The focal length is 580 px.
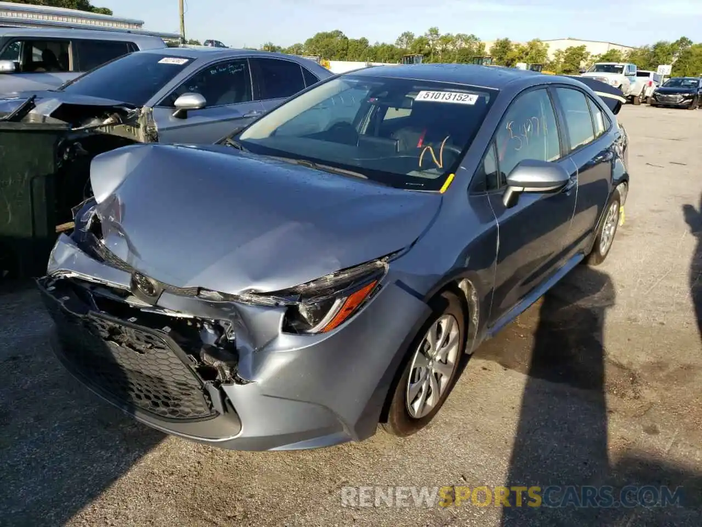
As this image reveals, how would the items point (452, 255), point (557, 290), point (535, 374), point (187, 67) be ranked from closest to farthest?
1. point (452, 255)
2. point (535, 374)
3. point (557, 290)
4. point (187, 67)

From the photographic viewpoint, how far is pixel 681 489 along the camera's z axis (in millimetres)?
2605

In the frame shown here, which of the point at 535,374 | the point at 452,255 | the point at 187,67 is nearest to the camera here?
the point at 452,255

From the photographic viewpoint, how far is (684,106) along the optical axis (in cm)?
2825

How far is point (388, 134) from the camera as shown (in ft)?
11.0

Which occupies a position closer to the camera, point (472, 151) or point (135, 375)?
point (135, 375)

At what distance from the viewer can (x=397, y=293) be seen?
2355mm

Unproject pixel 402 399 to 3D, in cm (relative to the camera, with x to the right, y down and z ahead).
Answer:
(23, 60, 258)

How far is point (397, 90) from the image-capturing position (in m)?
3.62

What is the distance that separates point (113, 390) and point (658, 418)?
109 inches

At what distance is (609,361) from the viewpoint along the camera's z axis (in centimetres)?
371

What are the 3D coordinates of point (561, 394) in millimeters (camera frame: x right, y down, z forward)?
(1194, 746, 3307)

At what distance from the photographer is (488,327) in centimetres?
323

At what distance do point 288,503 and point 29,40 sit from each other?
821 centimetres

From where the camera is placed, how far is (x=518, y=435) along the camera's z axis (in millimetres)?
2926

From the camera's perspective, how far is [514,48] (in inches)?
2255

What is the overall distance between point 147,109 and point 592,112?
3.84m

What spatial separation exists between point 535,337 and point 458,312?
1.39 metres

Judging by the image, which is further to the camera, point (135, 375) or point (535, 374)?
point (535, 374)

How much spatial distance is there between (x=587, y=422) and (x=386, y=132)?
1.94 meters

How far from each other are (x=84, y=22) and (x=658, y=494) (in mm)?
17750

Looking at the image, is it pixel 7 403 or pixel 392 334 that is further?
pixel 7 403

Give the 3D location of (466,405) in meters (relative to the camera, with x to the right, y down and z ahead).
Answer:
(0.63, 0.77, 3.16)
